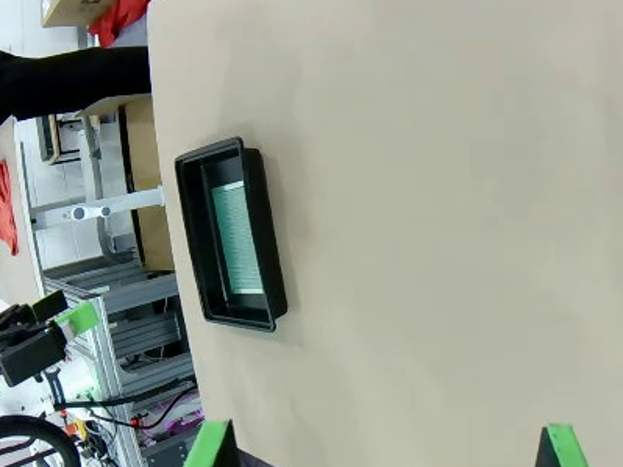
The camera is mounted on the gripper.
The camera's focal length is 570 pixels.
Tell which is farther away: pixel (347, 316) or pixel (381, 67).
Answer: Pixel (347, 316)
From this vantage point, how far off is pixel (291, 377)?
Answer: 57.3 cm
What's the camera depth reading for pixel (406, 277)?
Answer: 43.1 cm
